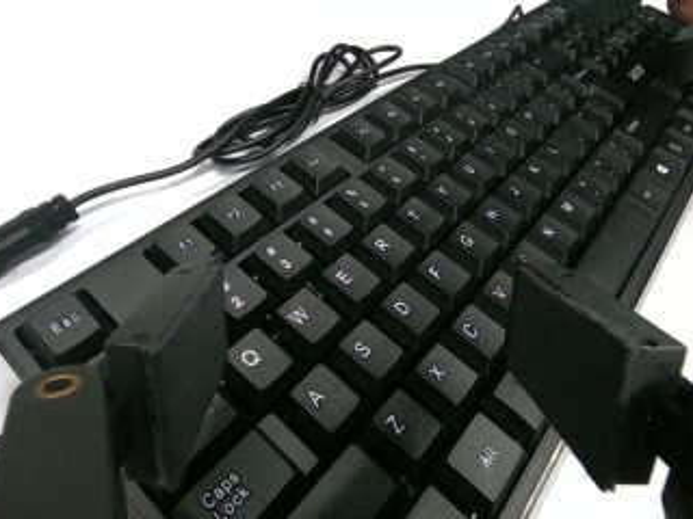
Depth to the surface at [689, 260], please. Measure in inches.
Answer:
8.0 in
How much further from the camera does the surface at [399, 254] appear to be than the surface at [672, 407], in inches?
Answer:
3.4 in
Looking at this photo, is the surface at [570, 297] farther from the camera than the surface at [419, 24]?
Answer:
no
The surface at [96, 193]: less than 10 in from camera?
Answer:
yes
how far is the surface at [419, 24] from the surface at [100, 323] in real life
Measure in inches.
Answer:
10.5 in
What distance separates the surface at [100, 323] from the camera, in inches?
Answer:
4.8 in
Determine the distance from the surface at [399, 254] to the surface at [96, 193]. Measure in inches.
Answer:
4.2 in
